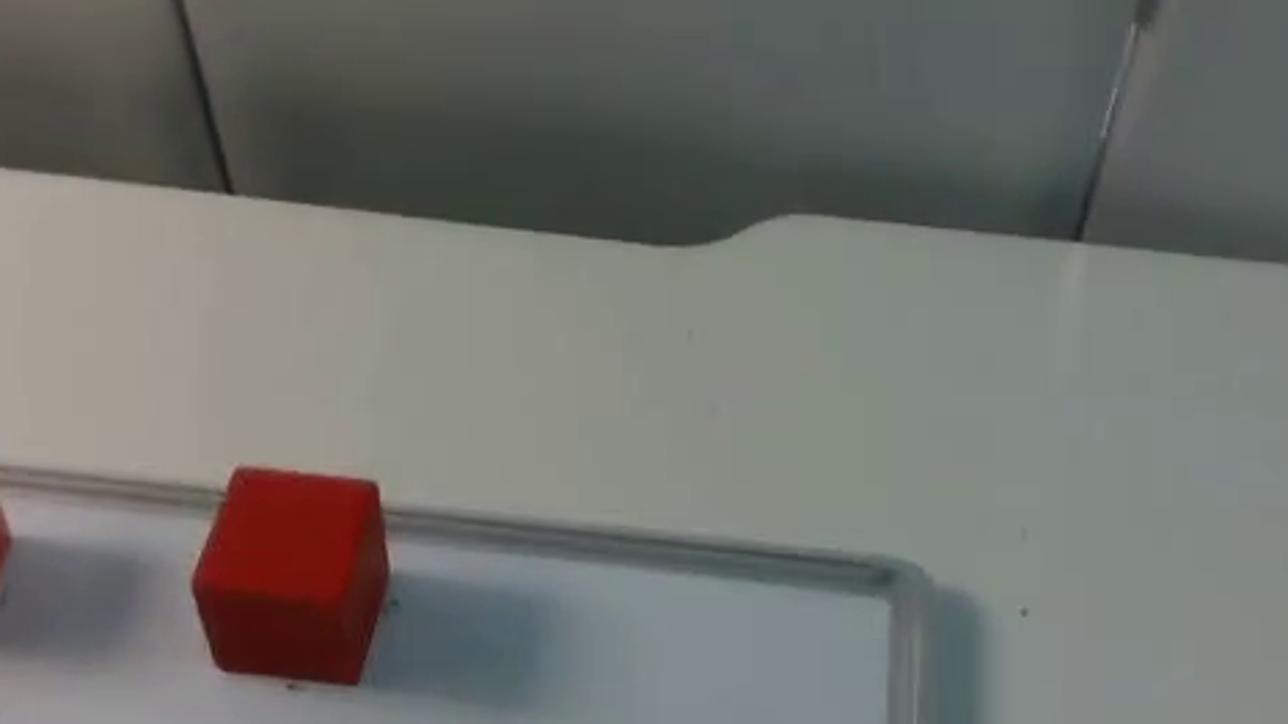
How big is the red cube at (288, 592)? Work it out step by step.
True size ~ 6.8 cm
Edges: (280, 674), (301, 474)
Size in the image = sqrt((301 - 280)**2 + (674 - 474)**2) = 201 px
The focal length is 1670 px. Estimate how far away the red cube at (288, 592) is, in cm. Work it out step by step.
Depth = focal length * true size / size in the image = 1670 * 6.8 / 201 = 56.5 cm
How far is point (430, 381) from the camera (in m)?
0.658
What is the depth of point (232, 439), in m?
0.639
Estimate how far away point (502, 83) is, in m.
0.728
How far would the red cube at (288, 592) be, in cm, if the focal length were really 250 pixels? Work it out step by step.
Depth = focal length * true size / size in the image = 250 * 6.8 / 201 = 8.5 cm
